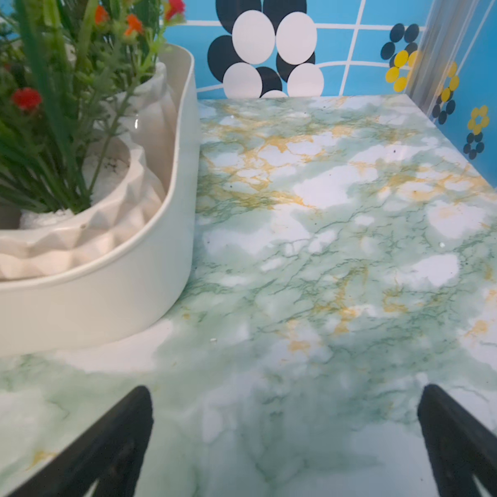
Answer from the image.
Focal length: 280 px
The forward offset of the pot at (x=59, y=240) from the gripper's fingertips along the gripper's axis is 38 mm.
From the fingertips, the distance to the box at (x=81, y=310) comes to 97 mm.
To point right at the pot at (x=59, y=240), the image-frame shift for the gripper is up.
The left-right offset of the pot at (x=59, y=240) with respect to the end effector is 89 mm left.
